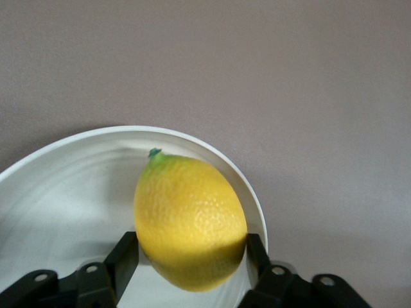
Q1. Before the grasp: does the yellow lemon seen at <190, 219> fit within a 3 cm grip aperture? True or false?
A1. False.

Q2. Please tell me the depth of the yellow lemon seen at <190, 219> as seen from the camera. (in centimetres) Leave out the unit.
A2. 12.2

